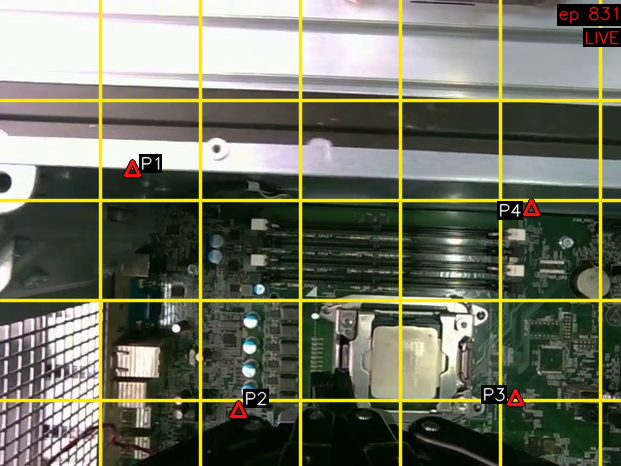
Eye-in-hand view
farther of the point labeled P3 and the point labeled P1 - The point labeled P3
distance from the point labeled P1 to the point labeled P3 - 249 mm
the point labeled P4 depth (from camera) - 221 mm
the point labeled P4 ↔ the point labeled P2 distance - 210 mm
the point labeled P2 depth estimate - 232 mm
